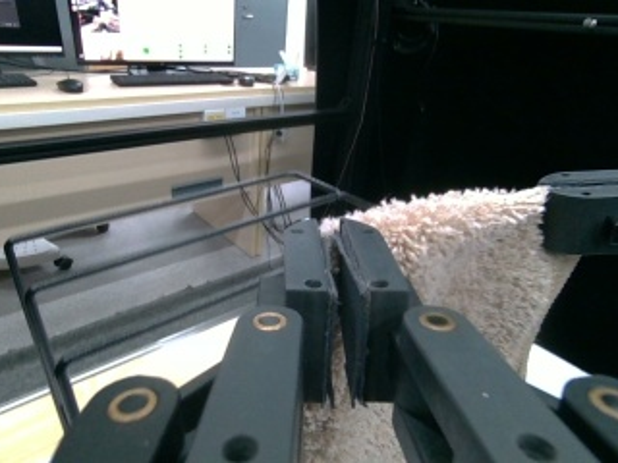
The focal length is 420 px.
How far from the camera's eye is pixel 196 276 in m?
1.715

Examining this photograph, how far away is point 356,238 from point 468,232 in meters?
0.065

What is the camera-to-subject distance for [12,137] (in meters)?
1.076

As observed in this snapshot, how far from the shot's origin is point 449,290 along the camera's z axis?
0.511ft

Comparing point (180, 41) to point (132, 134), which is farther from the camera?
point (180, 41)

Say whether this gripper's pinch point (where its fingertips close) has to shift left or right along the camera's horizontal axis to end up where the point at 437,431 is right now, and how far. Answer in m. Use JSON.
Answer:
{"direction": "right", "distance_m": 0.017}

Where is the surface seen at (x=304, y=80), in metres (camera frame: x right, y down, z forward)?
(-0.023, -0.636, 1.759)

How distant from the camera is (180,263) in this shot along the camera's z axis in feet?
5.870

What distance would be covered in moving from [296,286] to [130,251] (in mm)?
1923

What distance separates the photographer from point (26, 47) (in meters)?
1.349

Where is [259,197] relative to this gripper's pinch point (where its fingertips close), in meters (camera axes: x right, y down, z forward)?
(-0.213, -0.150, 1.648)

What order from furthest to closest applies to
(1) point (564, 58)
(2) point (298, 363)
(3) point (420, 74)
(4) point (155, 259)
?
(4) point (155, 259) > (3) point (420, 74) > (1) point (564, 58) > (2) point (298, 363)

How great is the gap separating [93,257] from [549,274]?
1897 millimetres

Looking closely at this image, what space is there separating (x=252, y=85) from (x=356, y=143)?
45.8 cm

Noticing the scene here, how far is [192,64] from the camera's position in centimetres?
166.2

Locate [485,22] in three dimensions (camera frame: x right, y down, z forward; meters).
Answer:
(0.472, -0.562, 1.143)

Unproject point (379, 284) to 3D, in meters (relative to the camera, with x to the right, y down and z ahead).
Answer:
(0.014, 0.010, 0.083)

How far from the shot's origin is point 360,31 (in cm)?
131.7

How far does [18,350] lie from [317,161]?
1161 mm

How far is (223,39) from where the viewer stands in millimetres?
1691

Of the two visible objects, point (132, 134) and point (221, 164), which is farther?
point (221, 164)

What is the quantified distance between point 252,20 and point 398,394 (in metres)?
4.009

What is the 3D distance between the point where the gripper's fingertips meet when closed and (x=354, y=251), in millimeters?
21

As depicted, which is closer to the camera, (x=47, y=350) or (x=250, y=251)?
(x=47, y=350)

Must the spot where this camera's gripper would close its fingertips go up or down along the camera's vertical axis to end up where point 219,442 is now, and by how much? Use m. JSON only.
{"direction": "down", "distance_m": 0.017}

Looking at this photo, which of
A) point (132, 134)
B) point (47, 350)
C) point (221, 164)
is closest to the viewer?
point (47, 350)

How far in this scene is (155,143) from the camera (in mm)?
1030
